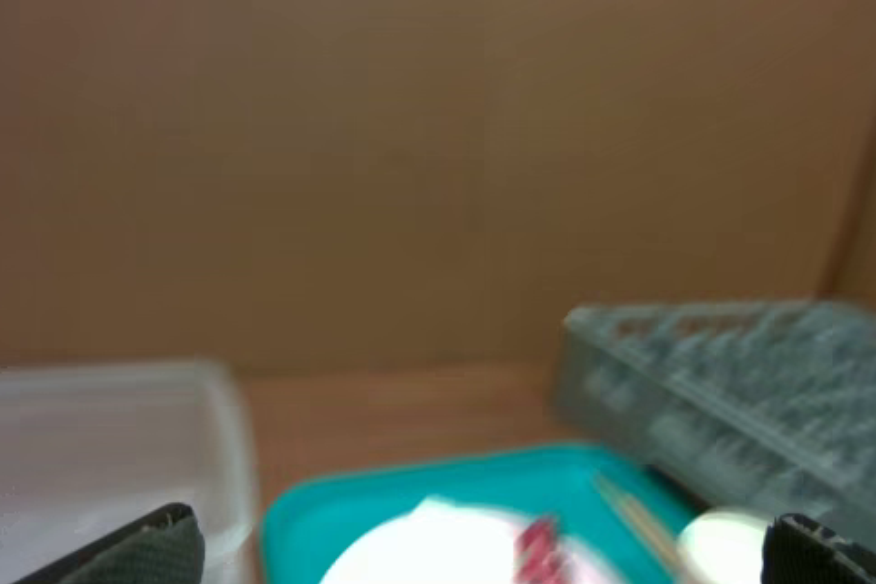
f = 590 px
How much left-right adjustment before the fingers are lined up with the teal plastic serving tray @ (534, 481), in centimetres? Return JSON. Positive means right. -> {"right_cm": 4.0}
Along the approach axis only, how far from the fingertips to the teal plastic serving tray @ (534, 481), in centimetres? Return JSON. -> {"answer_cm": 31.8}
